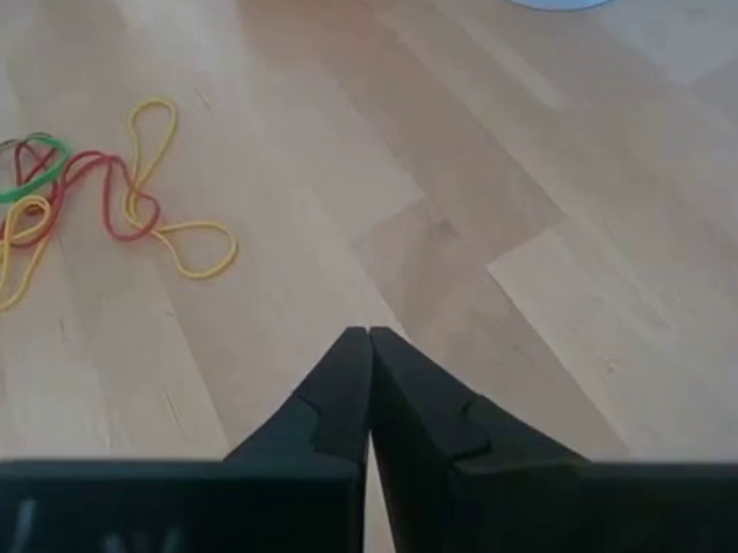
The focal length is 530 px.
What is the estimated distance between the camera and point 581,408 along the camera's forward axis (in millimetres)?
223

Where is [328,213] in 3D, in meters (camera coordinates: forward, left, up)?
(0.276, 0.022, 0.033)

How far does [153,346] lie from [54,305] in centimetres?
6.7

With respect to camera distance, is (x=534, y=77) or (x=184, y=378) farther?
(x=534, y=77)

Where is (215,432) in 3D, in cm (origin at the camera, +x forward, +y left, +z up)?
(23.3, 6.9, -7.0)

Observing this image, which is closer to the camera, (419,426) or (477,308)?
(419,426)

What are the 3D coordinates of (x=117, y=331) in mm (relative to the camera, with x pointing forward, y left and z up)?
(260, 129, -28)

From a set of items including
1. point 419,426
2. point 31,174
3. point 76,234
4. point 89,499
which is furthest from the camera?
point 31,174

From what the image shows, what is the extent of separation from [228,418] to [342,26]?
0.248 m

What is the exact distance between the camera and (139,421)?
0.239 meters

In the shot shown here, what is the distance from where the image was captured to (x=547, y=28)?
12.34 inches

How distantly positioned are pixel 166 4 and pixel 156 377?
27.9 centimetres

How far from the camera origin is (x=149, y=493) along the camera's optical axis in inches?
1.29

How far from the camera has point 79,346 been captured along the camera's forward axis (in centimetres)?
25.9

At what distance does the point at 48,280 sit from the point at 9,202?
0.234ft

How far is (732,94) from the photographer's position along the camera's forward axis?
10.99 inches

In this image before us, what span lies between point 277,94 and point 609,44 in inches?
7.41

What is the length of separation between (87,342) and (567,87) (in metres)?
0.285

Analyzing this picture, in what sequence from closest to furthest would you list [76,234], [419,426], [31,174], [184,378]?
[419,426]
[184,378]
[76,234]
[31,174]

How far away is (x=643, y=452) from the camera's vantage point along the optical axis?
21.4 cm

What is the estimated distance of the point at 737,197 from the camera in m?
0.255

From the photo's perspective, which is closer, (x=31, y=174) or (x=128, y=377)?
(x=128, y=377)

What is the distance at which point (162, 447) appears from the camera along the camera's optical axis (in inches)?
9.15
